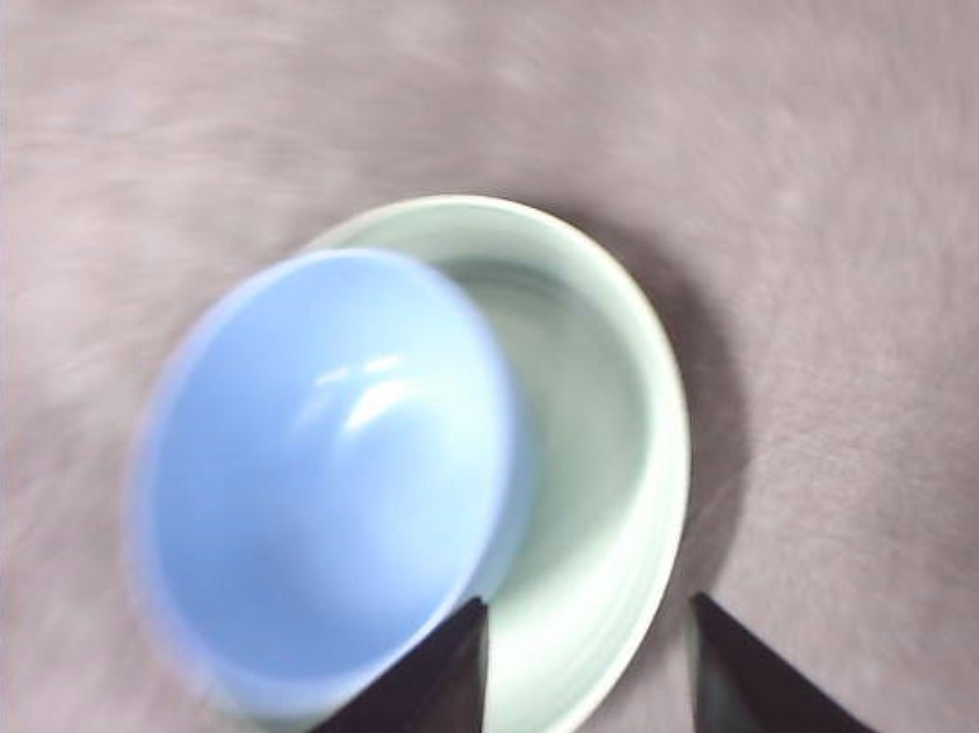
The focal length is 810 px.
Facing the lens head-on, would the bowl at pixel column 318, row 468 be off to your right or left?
Right
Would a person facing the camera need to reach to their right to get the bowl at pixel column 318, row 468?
Yes
